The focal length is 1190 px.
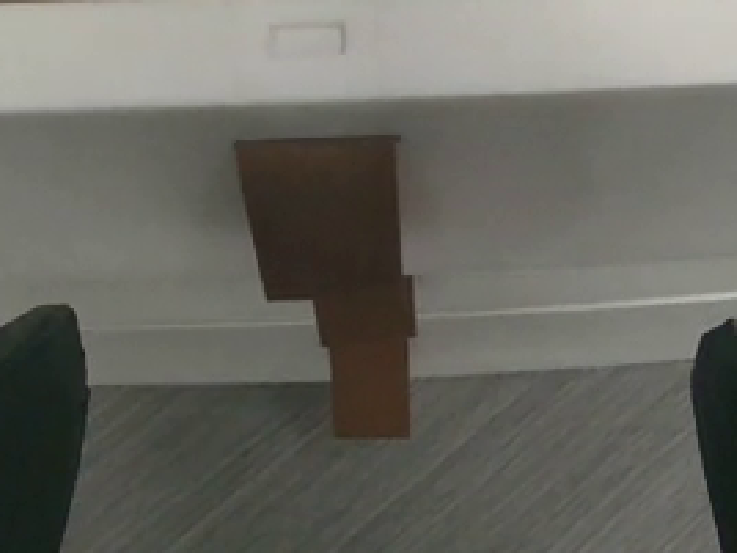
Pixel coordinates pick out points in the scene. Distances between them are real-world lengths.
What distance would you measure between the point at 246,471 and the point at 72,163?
0.21 m

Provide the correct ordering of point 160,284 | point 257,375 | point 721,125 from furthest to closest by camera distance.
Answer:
point 257,375, point 160,284, point 721,125

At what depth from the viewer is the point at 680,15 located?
128mm

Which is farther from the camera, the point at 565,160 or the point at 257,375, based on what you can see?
the point at 257,375

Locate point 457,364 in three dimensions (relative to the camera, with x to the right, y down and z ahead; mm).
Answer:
(25, 24, 334)

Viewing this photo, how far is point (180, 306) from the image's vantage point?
22.8 cm

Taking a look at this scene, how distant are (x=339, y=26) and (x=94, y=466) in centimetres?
24.4

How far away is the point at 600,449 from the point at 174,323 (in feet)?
0.49

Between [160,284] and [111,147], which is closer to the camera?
[111,147]

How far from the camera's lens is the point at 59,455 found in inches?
5.61

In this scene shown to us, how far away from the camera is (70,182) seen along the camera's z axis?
0.15m

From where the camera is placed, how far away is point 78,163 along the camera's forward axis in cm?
14.8

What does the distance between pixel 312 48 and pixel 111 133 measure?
0.03 metres

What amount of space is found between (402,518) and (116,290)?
0.15 metres

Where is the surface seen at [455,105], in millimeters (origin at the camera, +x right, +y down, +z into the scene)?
(10, -19, 131)

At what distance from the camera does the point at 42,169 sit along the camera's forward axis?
0.488ft

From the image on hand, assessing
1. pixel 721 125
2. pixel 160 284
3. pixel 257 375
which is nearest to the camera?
pixel 721 125

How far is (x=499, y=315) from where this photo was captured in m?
0.26

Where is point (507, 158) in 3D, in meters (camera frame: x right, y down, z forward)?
(0.017, -0.015, 0.148)

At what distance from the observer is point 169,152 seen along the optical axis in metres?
0.14

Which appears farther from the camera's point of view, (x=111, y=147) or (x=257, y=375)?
(x=257, y=375)

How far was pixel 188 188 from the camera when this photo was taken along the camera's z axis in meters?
0.16
